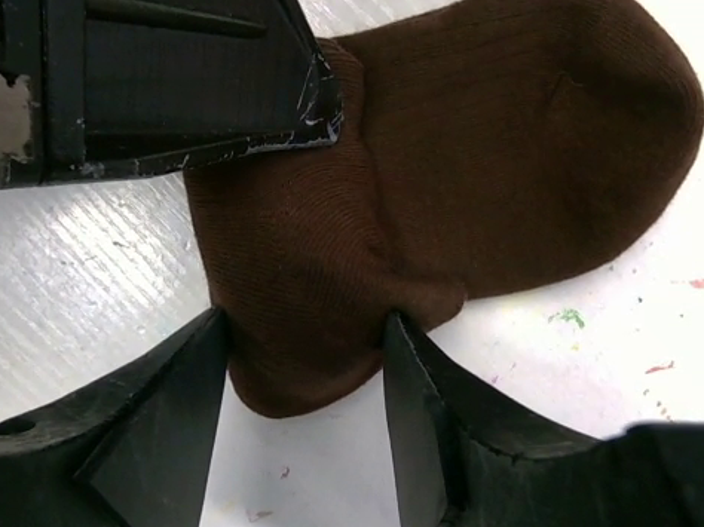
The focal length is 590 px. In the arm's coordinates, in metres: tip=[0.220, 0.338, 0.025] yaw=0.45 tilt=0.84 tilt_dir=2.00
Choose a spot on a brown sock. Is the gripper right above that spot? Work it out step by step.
Brown sock: pixel (522, 132)
Going straight down, the gripper lands at: (303, 324)
Gap right in the image ≈ 0.057 m
Gap up in the image ≈ 0.049 m
Image right, in the arm's axes = (cos(yaw), sin(yaw)) = (cos(0.45), sin(0.45)) = (0.900, 0.435)
Image up, in the arm's axes = (-sin(yaw), cos(yaw)) = (-0.435, 0.900)
Move = gap right × image right + gap up × image up = 0.057 × (0.900, 0.435) + 0.049 × (-0.435, 0.900) = (0.030, 0.069) m
New position = tip + move = (0.220, 0.338) + (0.030, 0.069) = (0.250, 0.407) m
Distance to move = √(0.030² + 0.069²) = 0.075 m
Lined up (within 0.02 m)? 0.075 ≥ 0.02, so no
